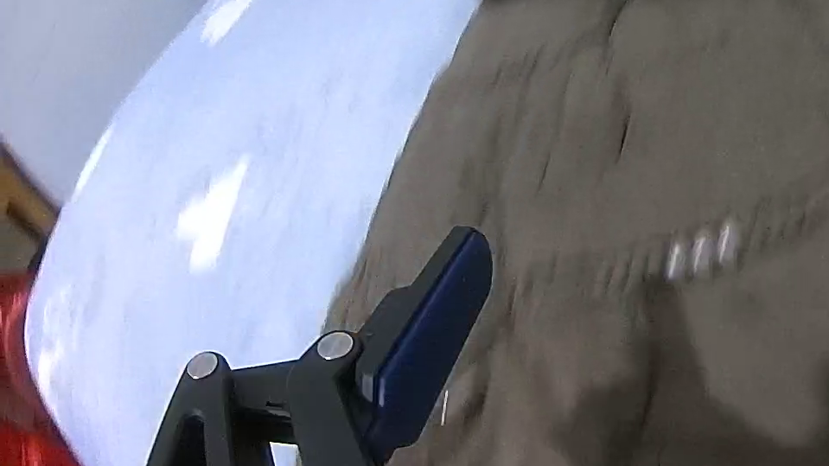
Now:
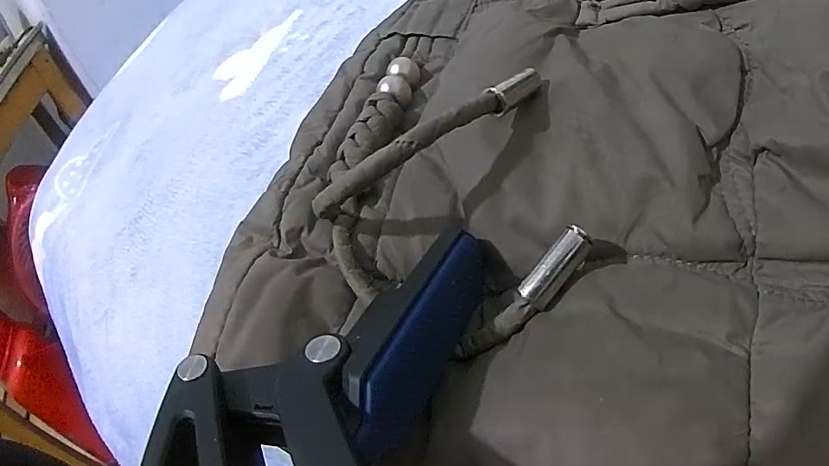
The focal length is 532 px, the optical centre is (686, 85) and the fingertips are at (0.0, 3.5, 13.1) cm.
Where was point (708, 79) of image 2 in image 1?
[624, 374]
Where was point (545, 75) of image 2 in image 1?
[485, 382]
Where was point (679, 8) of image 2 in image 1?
[598, 297]
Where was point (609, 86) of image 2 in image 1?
[541, 388]
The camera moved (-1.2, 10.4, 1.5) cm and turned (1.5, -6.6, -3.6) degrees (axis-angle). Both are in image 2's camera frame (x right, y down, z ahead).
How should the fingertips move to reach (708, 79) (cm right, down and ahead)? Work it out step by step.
Match in image 1: (624, 374)
Lens distortion: too large to triangulate
Depth by eye: about 13.9 cm
Right of the camera = (x - centre x) * depth / focal length = (708 - 686) * 13.9 / 532 = 0.6 cm
Down from the camera = (y - centre y) * depth / focal length = (79 - 85) * 13.9 / 532 = -0.2 cm
Offset = (right, down, depth) - fingertips = (0.6, -0.2, 13.9) - (0.0, 3.5, 13.1) = (0.6, -3.7, 0.8) cm
Between the fingers? no
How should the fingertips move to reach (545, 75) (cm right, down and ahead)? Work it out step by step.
Match in image 1: (485, 382)
Lens distortion: too large to triangulate
Depth by eye: about 14.3 cm
Right of the camera = (x - centre x) * depth / focal length = (545 - 686) * 14.3 / 532 = -3.8 cm
Down from the camera = (y - centre y) * depth / focal length = (75 - 85) * 14.3 / 532 = -0.3 cm
Offset = (right, down, depth) - fingertips = (-3.8, -0.3, 14.3) - (0.0, 3.5, 13.1) = (-3.8, -3.8, 1.2) cm
Between the fingers? no
